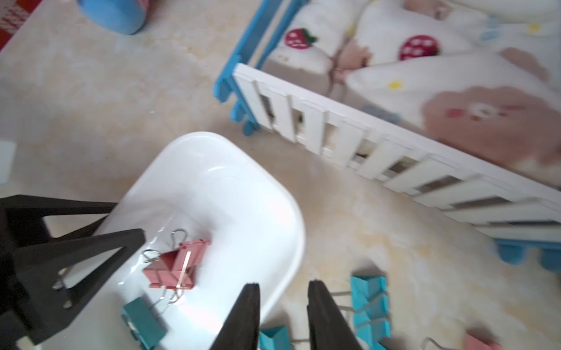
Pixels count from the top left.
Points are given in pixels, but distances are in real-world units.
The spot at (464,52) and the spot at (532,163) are 0.094 metres apart.
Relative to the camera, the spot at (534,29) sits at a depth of 0.212 metres.
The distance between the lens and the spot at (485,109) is 0.148 metres.
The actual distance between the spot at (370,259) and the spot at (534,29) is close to 0.267 metres.
